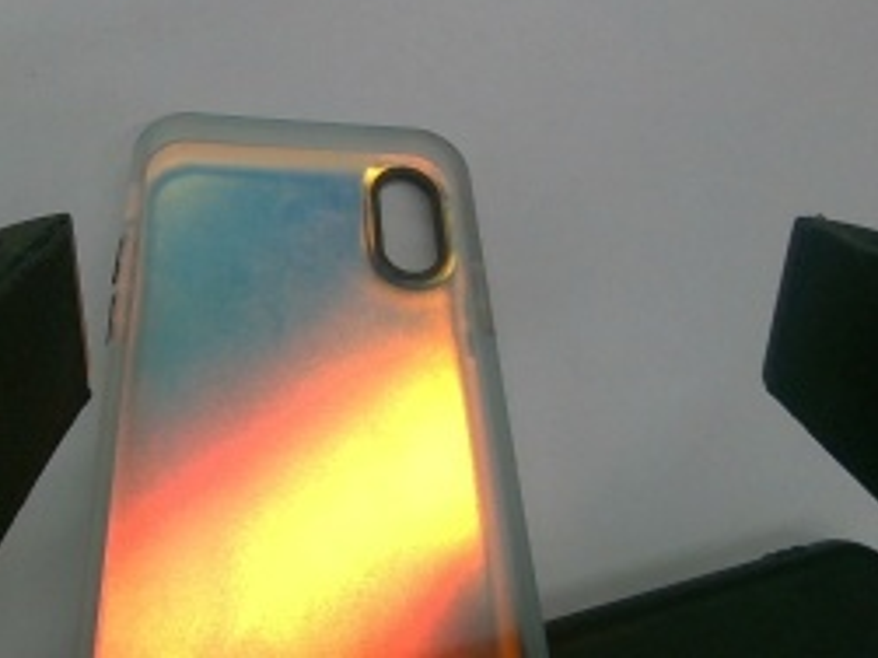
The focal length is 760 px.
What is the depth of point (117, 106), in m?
0.176
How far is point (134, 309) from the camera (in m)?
0.154
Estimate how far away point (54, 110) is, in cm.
17.2
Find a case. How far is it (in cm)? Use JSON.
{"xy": [306, 432], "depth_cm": 15.0}
